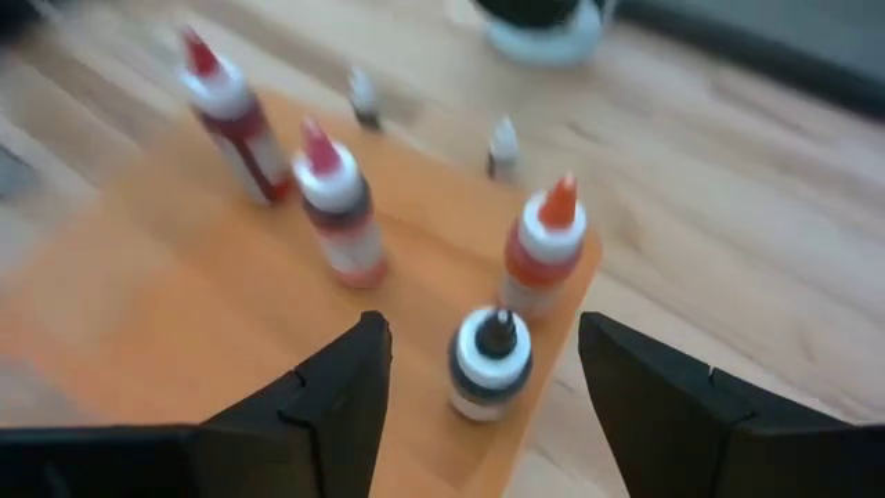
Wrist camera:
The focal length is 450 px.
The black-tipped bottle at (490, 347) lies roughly 2.1 inches from the fingertips.
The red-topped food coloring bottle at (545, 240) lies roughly 3.5 inches from the fingertips.
